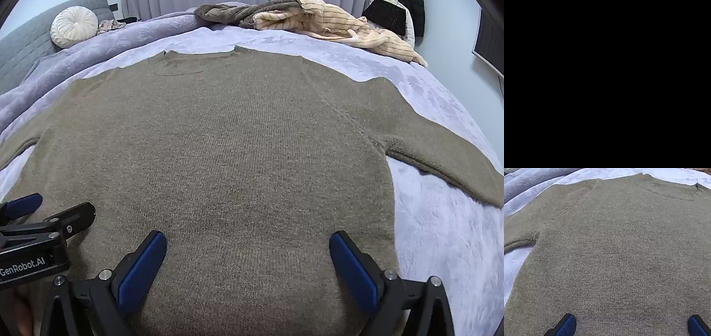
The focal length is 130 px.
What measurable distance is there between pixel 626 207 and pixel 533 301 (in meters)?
0.162

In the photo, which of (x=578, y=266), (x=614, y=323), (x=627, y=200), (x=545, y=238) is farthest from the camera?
(x=627, y=200)

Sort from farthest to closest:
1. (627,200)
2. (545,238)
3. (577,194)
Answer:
(577,194) → (627,200) → (545,238)

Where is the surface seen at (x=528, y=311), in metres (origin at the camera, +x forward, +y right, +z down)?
(0.096, -0.073, 0.047)

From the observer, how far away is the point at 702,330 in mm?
58

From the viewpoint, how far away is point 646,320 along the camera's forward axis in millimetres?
82

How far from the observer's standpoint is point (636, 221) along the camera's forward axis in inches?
6.27

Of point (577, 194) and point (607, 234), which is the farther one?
point (577, 194)

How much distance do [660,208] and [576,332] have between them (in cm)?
18.3

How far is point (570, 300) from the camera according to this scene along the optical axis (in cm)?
10.0

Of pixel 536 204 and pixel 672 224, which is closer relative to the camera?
pixel 672 224

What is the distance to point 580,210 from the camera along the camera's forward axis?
0.600 feet

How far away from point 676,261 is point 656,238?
35 mm

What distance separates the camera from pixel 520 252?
0.155 m

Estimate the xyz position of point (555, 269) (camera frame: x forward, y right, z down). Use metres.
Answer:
(0.122, -0.050, 0.015)

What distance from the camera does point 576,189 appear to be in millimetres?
239

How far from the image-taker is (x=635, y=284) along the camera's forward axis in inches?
4.07

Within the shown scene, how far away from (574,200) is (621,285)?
0.168 meters

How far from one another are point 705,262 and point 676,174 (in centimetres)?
32.5

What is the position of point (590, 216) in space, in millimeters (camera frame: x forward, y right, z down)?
(172, -23, -47)

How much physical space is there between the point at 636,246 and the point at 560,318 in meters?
0.097

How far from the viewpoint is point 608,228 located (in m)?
0.154

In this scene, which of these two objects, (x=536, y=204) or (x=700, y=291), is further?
(x=536, y=204)
